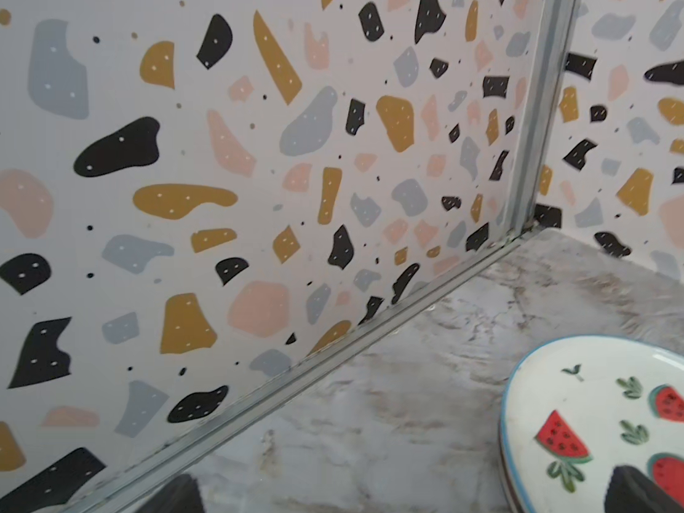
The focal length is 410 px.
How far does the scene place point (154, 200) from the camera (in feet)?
0.999

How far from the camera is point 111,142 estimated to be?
27.7 centimetres

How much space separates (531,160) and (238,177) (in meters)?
0.405

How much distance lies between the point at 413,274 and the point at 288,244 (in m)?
0.184

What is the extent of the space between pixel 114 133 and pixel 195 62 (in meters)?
0.066

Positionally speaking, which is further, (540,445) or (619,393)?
(619,393)

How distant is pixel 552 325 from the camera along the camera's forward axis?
0.378 meters

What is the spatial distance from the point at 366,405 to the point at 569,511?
5.96 inches

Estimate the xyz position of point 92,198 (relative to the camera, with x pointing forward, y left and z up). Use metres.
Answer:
(0.282, 0.151, 0.034)

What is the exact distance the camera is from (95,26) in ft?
0.830

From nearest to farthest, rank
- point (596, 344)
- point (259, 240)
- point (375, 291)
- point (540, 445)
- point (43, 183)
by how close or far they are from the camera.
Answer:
point (540, 445) < point (43, 183) < point (596, 344) < point (259, 240) < point (375, 291)

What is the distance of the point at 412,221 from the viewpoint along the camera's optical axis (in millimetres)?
487

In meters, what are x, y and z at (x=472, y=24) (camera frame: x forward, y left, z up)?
(0.428, -0.142, 0.233)

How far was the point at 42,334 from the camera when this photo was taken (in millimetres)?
290

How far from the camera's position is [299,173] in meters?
0.368

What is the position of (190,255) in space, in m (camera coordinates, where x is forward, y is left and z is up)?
(0.333, 0.111, 0.000)

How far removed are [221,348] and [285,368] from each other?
0.261 feet

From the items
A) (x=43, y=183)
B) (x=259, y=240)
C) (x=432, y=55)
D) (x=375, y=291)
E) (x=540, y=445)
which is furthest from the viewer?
(x=375, y=291)

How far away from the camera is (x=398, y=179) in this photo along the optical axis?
0.449m

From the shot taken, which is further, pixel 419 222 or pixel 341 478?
pixel 419 222

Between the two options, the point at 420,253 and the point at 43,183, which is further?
the point at 420,253

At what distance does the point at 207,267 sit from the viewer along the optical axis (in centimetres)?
34.5

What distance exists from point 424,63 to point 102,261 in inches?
12.71
